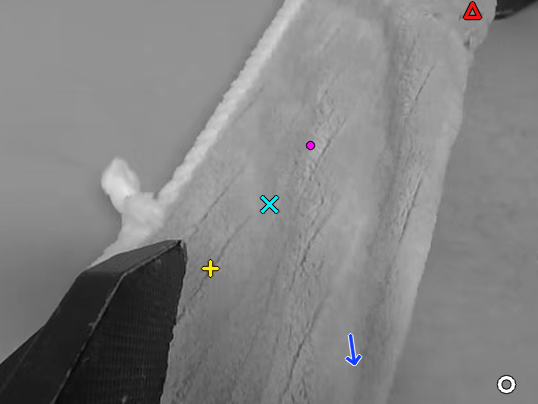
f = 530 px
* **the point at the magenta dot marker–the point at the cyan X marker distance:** 3.7 cm
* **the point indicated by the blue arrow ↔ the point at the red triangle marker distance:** 23.7 cm
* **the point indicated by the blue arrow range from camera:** 16.7 cm
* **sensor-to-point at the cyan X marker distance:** 19.6 cm
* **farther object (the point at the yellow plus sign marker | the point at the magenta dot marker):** The point at the magenta dot marker
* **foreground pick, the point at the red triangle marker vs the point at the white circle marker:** The point at the white circle marker
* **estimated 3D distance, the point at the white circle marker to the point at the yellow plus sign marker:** 11.0 cm
